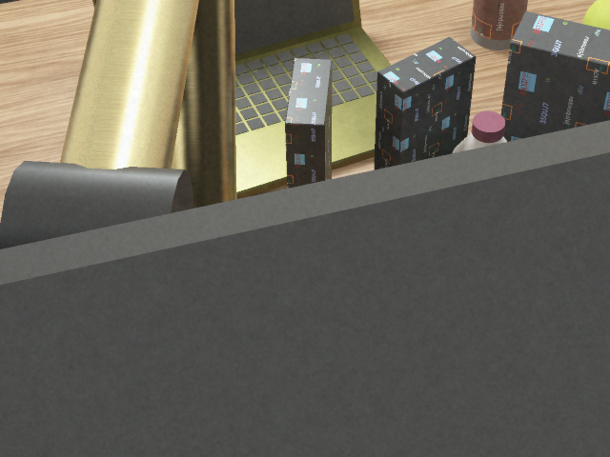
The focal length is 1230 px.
### distance camera point x=585, y=77
(Unit: centimetres)
~111.7 cm

### Which sits closer to the camera, point x=194, y=184 or the box seen at x=423, y=105, in this frame?
point x=194, y=184

### I'm wondering how far the box seen at x=423, y=105 is from point x=194, y=184. (Unit: centimetres)
~27.6 cm

### What distance separates point x=5, y=423 from point x=258, y=185, in centimetres?
~73.6 cm

### Measure point x=319, y=167 to point x=585, y=77, straight line. (Unit: centimetres)
~25.4 cm

### What is the true 3D distance from point x=482, y=431 to point x=330, y=47, in centimetres?
~82.2 cm

